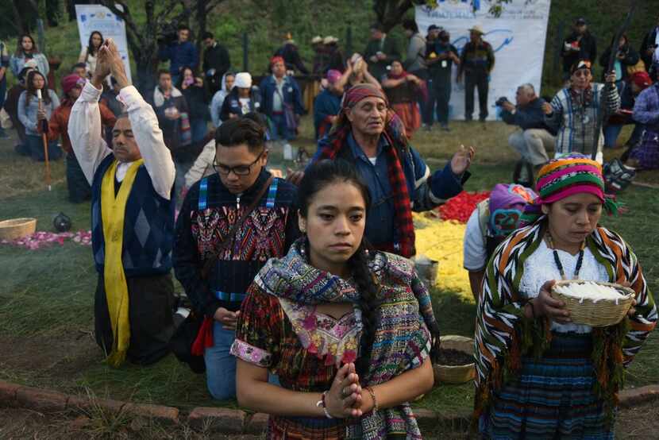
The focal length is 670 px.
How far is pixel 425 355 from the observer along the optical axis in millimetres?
2363

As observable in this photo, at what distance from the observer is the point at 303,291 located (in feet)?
7.30

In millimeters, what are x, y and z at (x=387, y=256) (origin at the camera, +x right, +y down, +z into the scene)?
(204, 127, 2359)

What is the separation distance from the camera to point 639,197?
958cm

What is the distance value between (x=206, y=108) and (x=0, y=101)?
16.6 ft

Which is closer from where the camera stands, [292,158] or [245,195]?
[245,195]

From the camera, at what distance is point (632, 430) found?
3.97m

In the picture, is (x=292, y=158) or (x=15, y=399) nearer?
(x=15, y=399)

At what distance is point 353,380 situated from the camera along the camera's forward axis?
2033mm

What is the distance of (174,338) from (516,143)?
855cm

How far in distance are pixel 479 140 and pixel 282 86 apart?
14.6 feet

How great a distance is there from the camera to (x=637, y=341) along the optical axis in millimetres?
3104

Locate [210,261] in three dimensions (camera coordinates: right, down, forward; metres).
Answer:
(-0.67, 0.23, 3.78)

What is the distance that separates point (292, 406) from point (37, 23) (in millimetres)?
16003

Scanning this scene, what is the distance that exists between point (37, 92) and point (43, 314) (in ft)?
22.1

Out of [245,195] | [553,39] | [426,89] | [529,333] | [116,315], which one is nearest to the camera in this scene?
[529,333]

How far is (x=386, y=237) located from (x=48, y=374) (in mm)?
2577

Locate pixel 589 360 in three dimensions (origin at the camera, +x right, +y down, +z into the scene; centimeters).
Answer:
(116, 63, 301)

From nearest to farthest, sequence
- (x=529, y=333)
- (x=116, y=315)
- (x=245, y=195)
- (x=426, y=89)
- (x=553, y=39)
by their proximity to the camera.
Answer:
(x=529, y=333)
(x=245, y=195)
(x=116, y=315)
(x=426, y=89)
(x=553, y=39)

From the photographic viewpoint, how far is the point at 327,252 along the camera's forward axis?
7.43 feet

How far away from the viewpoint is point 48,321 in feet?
18.6

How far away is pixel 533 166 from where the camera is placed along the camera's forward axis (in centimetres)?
1098
